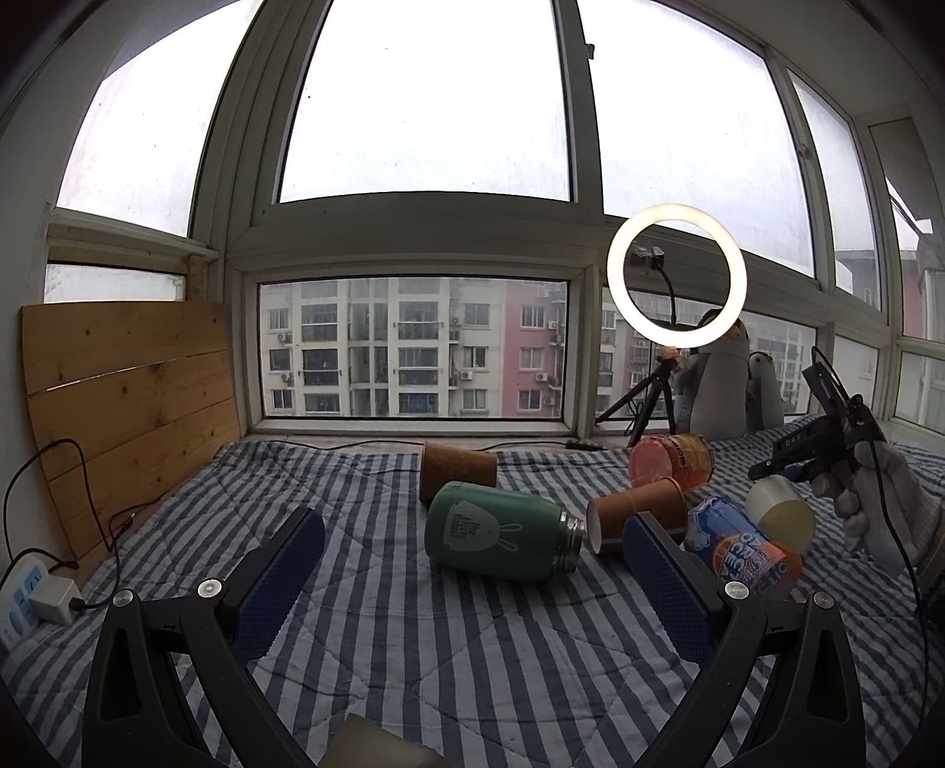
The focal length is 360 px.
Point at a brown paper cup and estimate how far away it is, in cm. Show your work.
Pixel: (441, 462)
Opposite edges: (420, 472), (496, 477)
Apparent size = √((496 - 420)² + (477 - 472)²) = 76 px
Physical size ≈ 8.4 cm
Depth = focal length · physical size / apparent size = 360 · 8.4 / 76 = 39.8 cm
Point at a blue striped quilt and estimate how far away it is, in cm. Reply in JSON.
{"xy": [566, 670], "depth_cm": 18.1}
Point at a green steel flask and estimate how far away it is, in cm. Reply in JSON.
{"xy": [490, 531], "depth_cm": 26.5}
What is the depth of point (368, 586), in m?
0.260
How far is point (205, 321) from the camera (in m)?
0.499
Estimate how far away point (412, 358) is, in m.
0.706
